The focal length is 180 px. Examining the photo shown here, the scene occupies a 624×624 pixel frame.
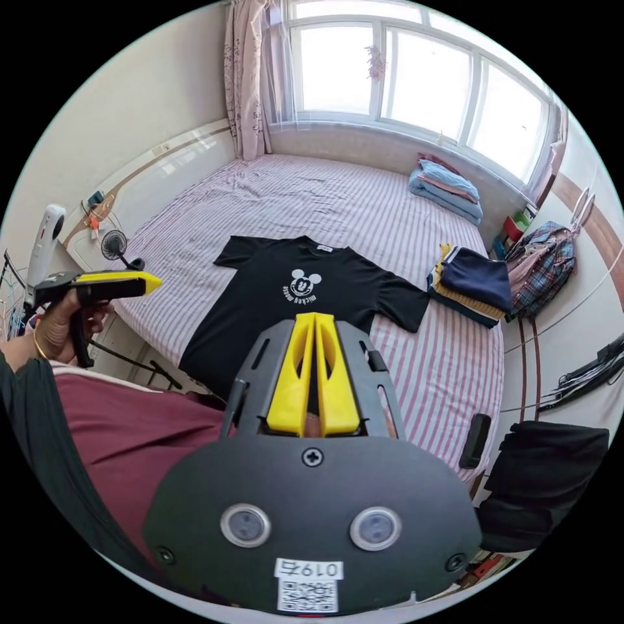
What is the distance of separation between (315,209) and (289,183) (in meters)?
0.433

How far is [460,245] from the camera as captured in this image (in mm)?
775

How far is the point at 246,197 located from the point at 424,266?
45.81 inches

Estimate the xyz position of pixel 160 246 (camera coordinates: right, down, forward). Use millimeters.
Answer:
(-941, -431, 843)

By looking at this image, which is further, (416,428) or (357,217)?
(357,217)

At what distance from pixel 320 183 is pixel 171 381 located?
1771 mm

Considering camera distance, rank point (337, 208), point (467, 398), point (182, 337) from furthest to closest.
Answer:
1. point (337, 208)
2. point (182, 337)
3. point (467, 398)

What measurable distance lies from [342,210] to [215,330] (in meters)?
0.875

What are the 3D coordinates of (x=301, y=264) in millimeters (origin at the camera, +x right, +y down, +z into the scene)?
(-48, -209, 721)

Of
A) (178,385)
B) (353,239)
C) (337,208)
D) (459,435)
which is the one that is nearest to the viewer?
(459,435)

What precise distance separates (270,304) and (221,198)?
1.034 metres

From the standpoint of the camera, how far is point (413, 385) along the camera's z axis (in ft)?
1.603

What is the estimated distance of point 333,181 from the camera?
3.593ft

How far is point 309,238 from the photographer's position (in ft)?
2.585

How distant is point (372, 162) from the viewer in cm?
128.6

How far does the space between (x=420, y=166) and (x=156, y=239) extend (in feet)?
6.795

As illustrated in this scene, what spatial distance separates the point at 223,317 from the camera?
0.619 m

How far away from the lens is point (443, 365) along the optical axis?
0.505 metres

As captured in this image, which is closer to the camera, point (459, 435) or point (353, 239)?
point (459, 435)

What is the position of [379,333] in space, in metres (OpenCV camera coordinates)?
(0.220, 0.056, 0.577)

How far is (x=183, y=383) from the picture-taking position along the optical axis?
1.032 m

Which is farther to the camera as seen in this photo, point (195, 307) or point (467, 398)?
point (195, 307)

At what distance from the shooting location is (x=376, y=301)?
0.626 m
